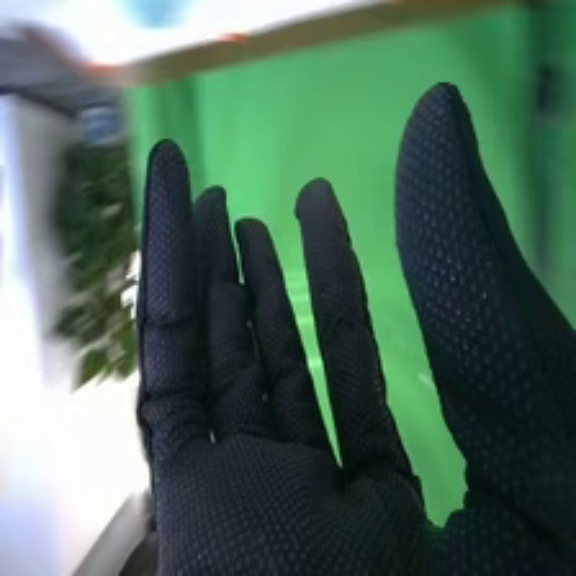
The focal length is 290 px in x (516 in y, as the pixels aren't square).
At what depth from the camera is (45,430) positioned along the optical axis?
2.481 metres

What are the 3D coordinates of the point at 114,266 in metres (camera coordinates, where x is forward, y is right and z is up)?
(2.660, -1.624, 0.103)

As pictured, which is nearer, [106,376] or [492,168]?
[492,168]

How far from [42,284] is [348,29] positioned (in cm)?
306.0

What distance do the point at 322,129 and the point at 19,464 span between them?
3.061 metres

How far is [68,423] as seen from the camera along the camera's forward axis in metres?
2.651

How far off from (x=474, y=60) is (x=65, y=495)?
11.462ft

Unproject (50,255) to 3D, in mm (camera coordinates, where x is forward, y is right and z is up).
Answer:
(2474, -2068, 146)

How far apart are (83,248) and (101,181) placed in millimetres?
362

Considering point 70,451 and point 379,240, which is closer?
point 379,240

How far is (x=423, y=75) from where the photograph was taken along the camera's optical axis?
106.0 centimetres

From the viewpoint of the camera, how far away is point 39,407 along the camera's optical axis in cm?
246.7

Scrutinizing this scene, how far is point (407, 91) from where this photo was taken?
42.25 inches

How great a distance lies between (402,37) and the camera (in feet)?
3.449

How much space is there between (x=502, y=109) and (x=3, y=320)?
10.916ft

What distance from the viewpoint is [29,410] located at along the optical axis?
246.2 cm

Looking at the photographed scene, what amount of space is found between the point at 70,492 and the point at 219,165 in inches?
103.84

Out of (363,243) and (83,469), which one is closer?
(363,243)

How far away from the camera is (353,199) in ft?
3.697

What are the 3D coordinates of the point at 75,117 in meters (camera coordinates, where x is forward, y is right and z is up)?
(2.442, -1.823, 0.807)

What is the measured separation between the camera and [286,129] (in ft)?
3.764
